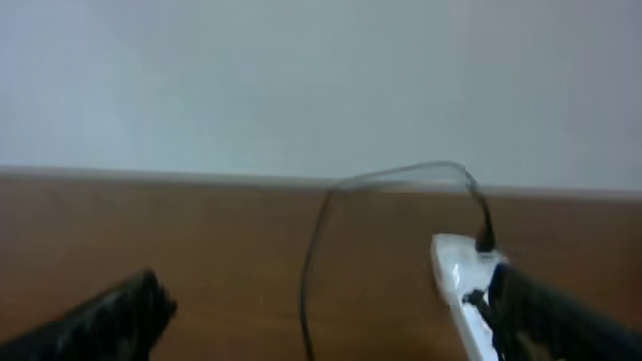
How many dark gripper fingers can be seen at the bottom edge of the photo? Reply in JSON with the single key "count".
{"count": 2}
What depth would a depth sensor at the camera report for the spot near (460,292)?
0.326m.
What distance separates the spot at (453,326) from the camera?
0.328m.
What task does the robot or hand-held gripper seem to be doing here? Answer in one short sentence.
It seems to be handling a cable that is plugged into a power strip, perhaps to plug in or unplug it.
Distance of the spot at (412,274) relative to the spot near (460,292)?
0.080m.
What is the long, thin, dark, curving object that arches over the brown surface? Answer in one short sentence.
It is a cable.
